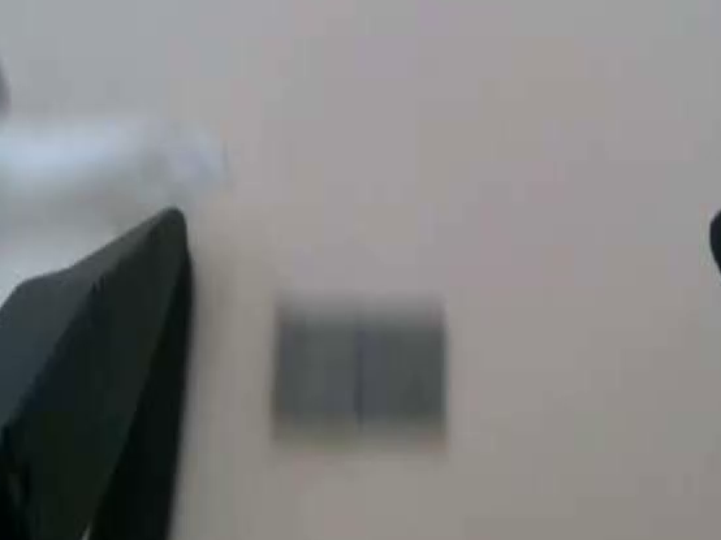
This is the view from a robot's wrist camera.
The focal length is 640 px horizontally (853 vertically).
Question: depth of point (303, 448)
Answer: 62.2 cm

Question: Tell me how far into the scene point (55, 85) sits, measured from the camera.
Answer: 73.3 cm

Question: Compute the depth of point (366, 249) in camera coordinates.
Answer: 65.5 cm

Question: What's the range from the camera to point (712, 338)?
Answer: 58.6 cm

Question: please estimate depth for point (424, 143)
Answer: 66.3 cm

Question: Depth of point (444, 69) from the viewer?
Answer: 67.1 cm

Question: What is the distance between point (444, 69) and point (303, 448), measured point to point?
Answer: 32.6 cm

